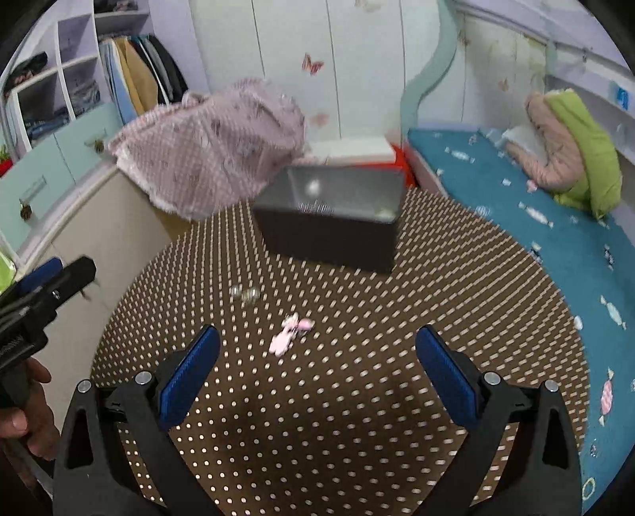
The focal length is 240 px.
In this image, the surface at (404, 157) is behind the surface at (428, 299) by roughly 105.0 cm.
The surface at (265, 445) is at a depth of 14.0 cm.
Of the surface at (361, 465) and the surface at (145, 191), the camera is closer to the surface at (361, 465).
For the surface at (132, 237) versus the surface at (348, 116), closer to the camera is the surface at (132, 237).
